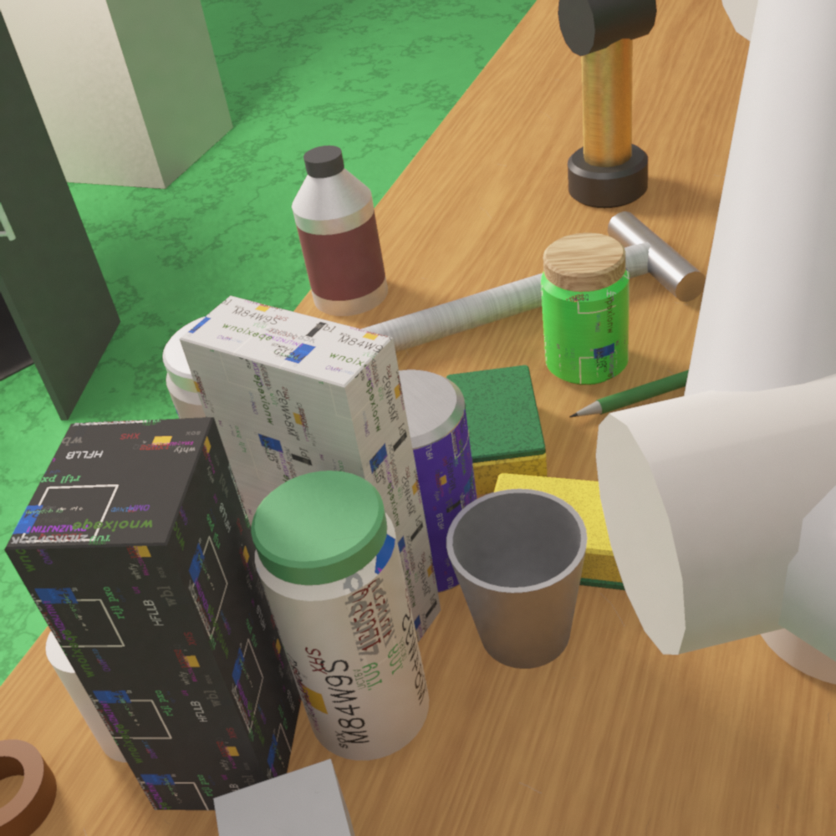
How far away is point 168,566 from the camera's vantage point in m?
0.378

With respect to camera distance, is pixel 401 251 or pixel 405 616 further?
pixel 401 251

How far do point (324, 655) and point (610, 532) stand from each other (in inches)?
6.99

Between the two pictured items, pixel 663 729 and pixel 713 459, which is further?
pixel 663 729

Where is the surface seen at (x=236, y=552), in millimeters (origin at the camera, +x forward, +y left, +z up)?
(447, 81, -60)

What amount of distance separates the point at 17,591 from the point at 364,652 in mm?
1280

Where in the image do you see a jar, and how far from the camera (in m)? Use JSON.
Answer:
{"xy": [585, 308], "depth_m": 0.668}

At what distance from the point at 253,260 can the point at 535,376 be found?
1.636 metres

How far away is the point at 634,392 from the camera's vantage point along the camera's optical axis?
0.689 metres

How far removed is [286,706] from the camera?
20.21 inches

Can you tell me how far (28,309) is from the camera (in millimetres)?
1768

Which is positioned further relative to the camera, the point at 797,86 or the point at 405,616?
the point at 405,616

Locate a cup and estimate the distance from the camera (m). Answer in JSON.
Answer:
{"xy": [519, 558], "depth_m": 0.559}

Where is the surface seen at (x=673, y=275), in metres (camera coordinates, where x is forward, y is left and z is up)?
(0.772, -0.197, 0.110)

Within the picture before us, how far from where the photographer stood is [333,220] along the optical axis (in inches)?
30.32

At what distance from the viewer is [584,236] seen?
69.1 cm

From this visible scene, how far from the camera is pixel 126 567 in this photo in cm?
38.1

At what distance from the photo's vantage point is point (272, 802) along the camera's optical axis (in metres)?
0.444

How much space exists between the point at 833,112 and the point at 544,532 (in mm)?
280
